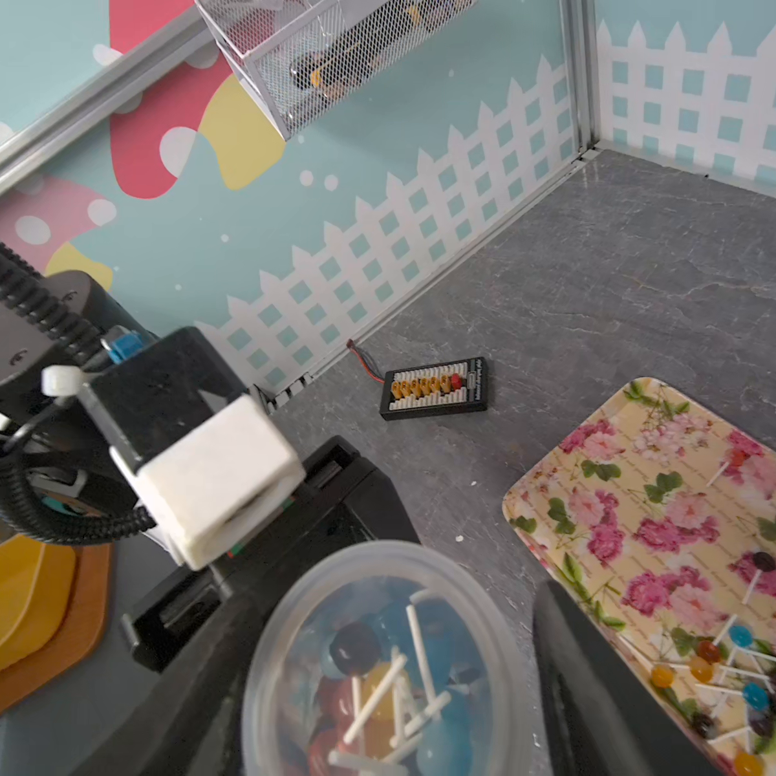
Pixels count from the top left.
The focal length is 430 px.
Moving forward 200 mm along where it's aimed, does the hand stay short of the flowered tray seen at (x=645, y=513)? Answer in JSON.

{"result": true}

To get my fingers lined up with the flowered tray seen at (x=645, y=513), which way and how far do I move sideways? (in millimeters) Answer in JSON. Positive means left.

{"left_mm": -233}

